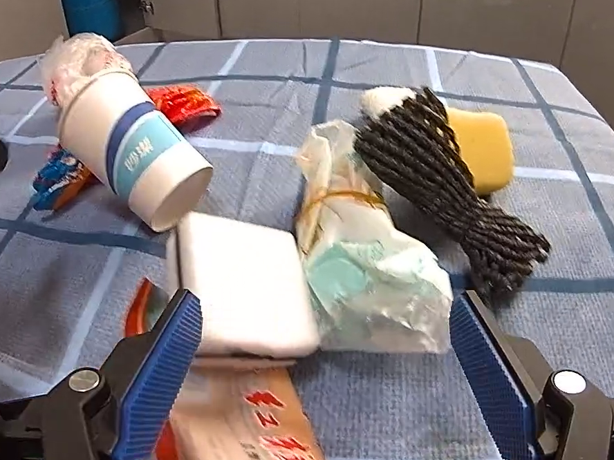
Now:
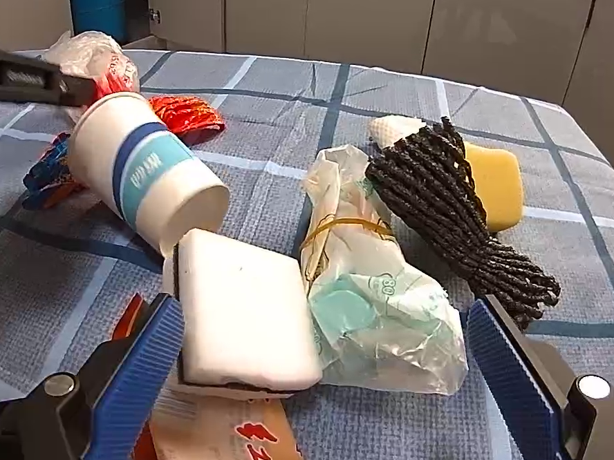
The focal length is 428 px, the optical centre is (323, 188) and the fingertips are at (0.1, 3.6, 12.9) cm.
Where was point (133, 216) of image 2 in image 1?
[126, 199]
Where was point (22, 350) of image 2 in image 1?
[42, 343]
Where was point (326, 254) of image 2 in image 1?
[320, 226]
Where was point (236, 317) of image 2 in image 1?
[235, 291]
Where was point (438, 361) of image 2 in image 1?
[427, 320]
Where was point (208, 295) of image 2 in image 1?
[206, 272]
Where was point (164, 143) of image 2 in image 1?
[154, 127]
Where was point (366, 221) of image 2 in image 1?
[356, 192]
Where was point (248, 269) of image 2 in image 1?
[247, 246]
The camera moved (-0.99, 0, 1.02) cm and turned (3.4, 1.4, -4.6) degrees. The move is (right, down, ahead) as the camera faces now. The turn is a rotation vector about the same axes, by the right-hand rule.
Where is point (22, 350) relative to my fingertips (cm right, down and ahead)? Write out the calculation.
In image 1: (42, 343)
Lens distortion: too large to triangulate
Depth ≈ 16.6 cm
Right of the camera ≈ -15.3 cm
Down from the camera ≈ 8.2 cm
From the fingertips = (right, down, depth) - fingertips = (-15.3, 8.2, 16.6) - (0.1, 3.6, 12.9) = (-15.4, 4.6, 3.7) cm
Would closing now pinch that exact spot? no
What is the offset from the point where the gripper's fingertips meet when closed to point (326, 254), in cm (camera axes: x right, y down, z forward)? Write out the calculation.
In image 1: (320, 226)
Lens distortion: small
Corrected for the turn = (320, 226) rotated by (-3.4, -1.4, 4.6) degrees = (305, 251)
Disparity in x = 305 - 326 = -21 px
Pixels from centre = 305 - 323 = -18 px
Depth = (focal length * move right - pixels from centre * move ahead) / disparity = (428 * (-0.99) - (-18) * 1.02) / (-21) = (-423.72 - (-18.36)) / (-21) = -405.36 / (-21) = 19.3 cm
Right of the camera = (x - centre x) * depth / focal length = (326 - 323) * 19.3 / 428 = 0.1 cm
Down from the camera = (y - centre y) * depth / focal length = (254 - 188) * 19.3 / 428 = 3.0 cm
From the fingertips = (right, down, depth) - fingertips = (0.1, 3.0, 19.3) - (0.1, 3.6, 12.9) = (0.0, -0.6, 6.4) cm
Would closing now pinch that exact spot? no
